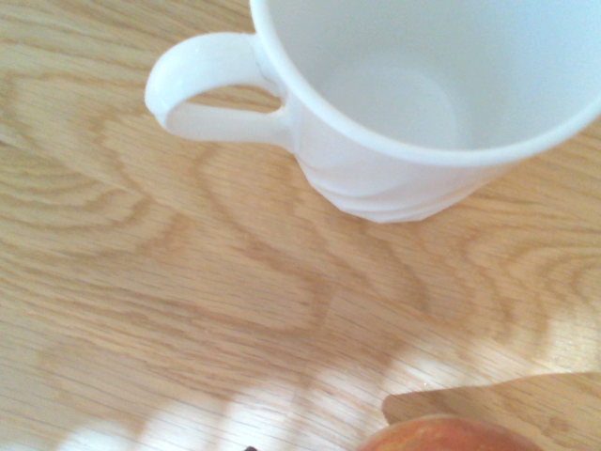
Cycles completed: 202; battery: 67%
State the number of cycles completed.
202 cycles have been completed.
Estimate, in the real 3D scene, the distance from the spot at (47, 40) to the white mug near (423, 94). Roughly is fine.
120 millimeters
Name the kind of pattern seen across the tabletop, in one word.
Woodgrain
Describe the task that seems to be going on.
No action is clearly under way, but the camera is looking down at a mug on a table, perhaps before picking it up.
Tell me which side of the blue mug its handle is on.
The mug is white, not blue, and its handle is on the left side in the view.
